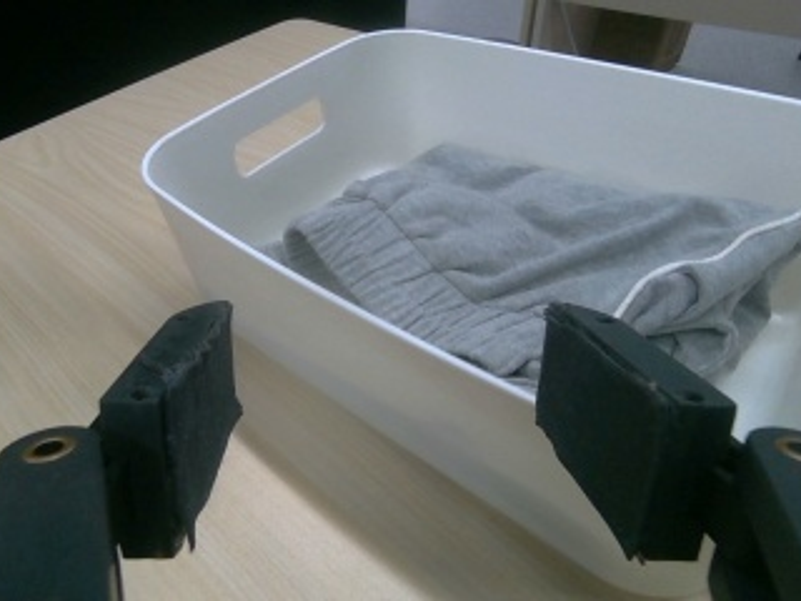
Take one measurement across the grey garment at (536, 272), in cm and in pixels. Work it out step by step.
Actual size ≈ 22.3 cm
Endpoints: (291, 226), (768, 317)
Size in pixels = sqrt((768 - 291)^2 + (317 - 226)^2) = 486 px
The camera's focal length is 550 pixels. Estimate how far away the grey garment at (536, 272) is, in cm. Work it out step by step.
Depth = focal length * actual size / size in pixels = 550 * 22.3 / 486 = 25.2 cm
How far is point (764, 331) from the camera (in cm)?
25.2
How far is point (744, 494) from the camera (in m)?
0.06
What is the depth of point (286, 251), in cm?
27.0
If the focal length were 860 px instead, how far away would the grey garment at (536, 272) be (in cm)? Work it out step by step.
Depth = focal length * actual size / size in pixels = 860 * 22.3 / 486 = 39.5 cm
